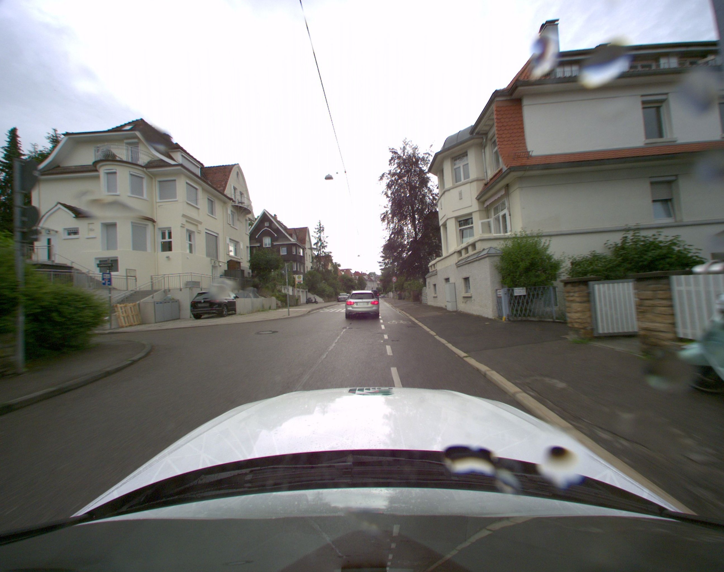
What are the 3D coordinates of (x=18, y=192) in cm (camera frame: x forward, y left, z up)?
(476, 613, 159)

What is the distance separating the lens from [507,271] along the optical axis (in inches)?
361

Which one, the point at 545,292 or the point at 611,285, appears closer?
the point at 611,285

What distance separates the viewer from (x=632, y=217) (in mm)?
10487

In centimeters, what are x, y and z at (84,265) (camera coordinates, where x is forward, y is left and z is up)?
(1798, 1874, 124)

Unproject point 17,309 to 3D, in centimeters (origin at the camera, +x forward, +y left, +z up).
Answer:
(472, 610, -43)

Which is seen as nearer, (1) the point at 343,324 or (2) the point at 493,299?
(2) the point at 493,299

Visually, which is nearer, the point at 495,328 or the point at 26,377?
the point at 26,377

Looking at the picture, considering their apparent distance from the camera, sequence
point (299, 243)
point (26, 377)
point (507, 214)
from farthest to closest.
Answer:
point (299, 243), point (507, 214), point (26, 377)

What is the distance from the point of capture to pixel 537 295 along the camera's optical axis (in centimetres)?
918

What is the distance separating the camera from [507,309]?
891cm

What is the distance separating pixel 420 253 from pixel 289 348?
56.4 ft

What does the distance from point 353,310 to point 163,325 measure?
9843 millimetres

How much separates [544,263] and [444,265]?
262 inches

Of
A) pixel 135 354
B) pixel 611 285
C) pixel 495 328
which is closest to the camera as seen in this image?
pixel 611 285

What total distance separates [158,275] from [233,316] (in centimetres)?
612

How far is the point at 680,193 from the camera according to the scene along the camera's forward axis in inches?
411

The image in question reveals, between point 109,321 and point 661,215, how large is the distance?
19655 mm

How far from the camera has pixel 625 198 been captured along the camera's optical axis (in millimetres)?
10513

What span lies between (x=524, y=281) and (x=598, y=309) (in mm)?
3466

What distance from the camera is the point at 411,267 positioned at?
23543mm

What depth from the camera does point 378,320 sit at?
495 inches

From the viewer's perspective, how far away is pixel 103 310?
7426 millimetres
